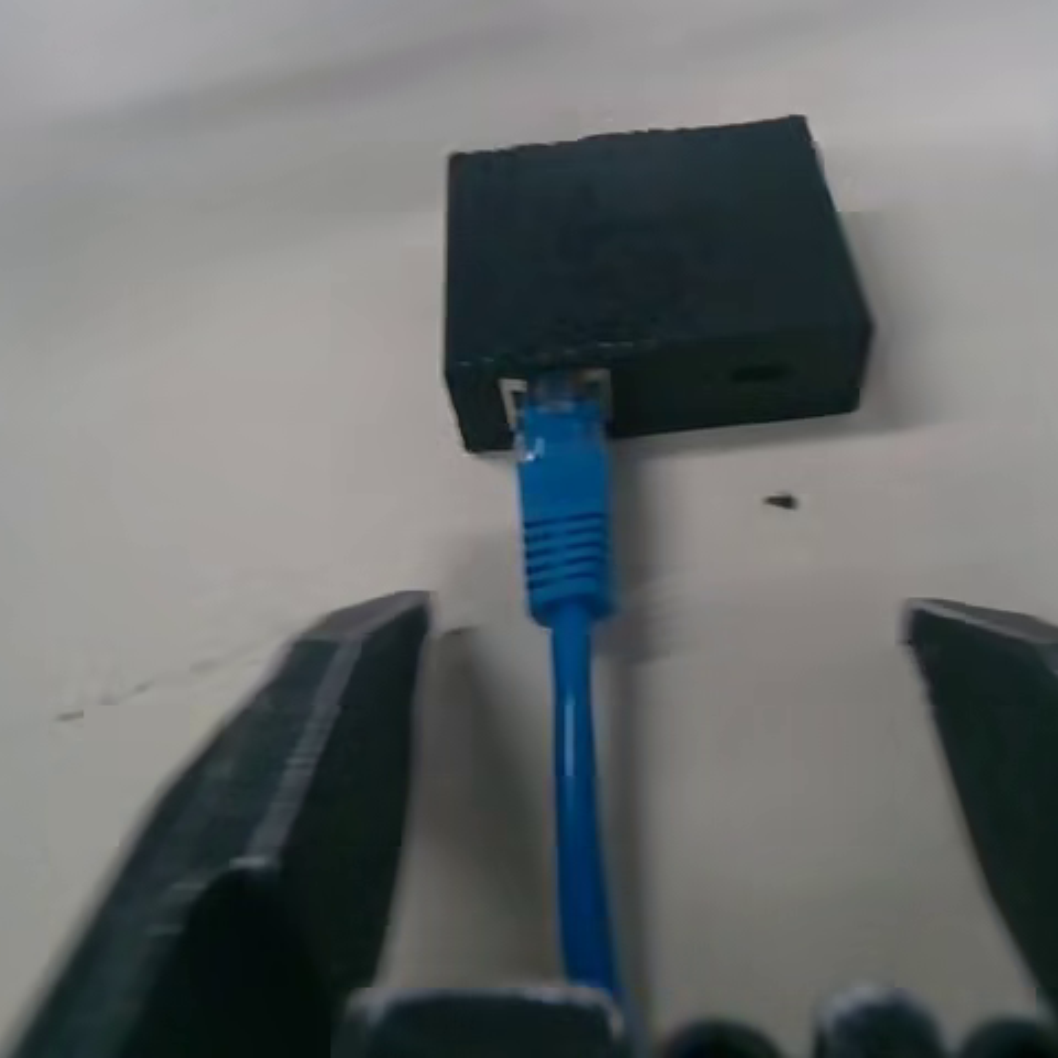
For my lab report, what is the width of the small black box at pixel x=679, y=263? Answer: 53mm
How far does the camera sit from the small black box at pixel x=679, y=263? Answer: 115mm
